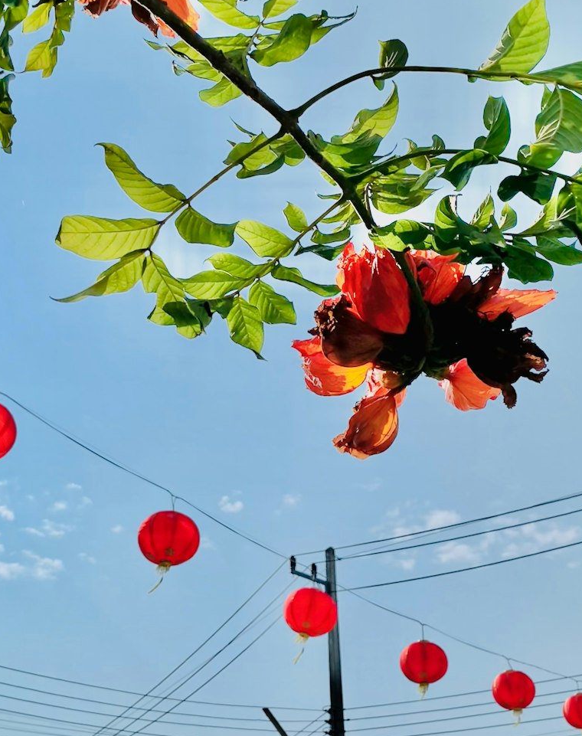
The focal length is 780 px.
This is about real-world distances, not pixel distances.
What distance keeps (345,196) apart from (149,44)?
0.32 m

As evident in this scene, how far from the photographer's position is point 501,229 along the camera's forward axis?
64cm

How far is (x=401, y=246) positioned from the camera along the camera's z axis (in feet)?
1.77

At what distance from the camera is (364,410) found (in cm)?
61

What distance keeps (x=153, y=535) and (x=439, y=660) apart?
2859 mm

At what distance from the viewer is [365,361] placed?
22.1 inches

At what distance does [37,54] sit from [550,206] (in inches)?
25.3

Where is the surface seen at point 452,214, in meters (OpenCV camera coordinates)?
(0.12, -0.11, 0.56)

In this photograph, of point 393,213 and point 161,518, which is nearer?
point 393,213

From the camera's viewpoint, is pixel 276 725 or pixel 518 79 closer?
pixel 518 79

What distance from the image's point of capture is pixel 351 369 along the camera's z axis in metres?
0.62

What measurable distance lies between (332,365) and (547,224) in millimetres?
194

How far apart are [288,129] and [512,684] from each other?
6635mm

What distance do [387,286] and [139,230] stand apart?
0.84 feet

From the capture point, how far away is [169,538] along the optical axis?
4998 millimetres

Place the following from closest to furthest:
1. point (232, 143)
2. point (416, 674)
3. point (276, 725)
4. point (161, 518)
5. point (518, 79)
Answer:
point (518, 79) → point (232, 143) → point (161, 518) → point (416, 674) → point (276, 725)

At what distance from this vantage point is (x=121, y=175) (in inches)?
24.6

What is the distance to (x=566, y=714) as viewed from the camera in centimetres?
664

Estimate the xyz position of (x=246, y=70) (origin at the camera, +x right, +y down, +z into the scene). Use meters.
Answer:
(-0.03, -0.23, 0.62)

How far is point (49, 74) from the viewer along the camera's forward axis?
927 millimetres

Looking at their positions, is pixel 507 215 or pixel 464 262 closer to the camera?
pixel 464 262

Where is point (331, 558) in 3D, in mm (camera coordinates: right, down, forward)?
(534, 2482, 10123)

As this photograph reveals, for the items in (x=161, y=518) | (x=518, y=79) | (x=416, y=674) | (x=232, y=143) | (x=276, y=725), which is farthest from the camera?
(x=276, y=725)
